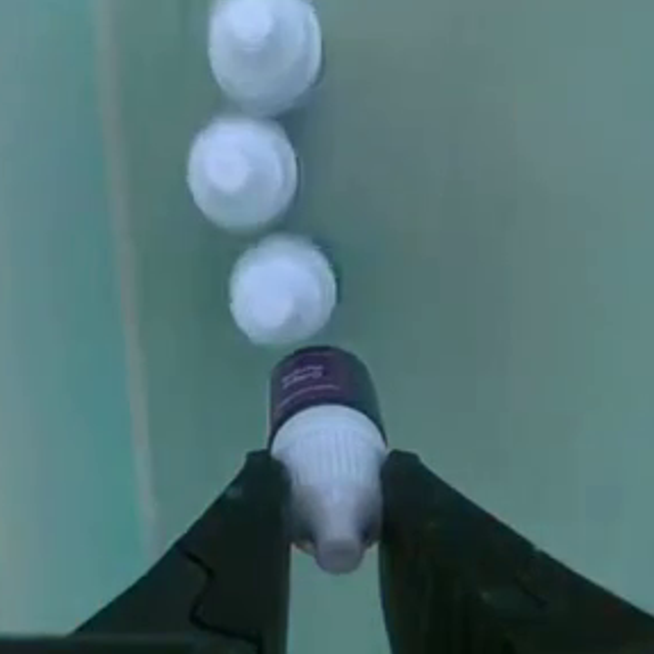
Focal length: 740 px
How wide must the gripper open to fit around the white cap located at (x=281, y=285)? Reply in plain English.
1.6cm or so.
Estimate depth: the white cap located at (x=281, y=285). Reply in plain English.
Roughly 11.2cm from the viewpoint.
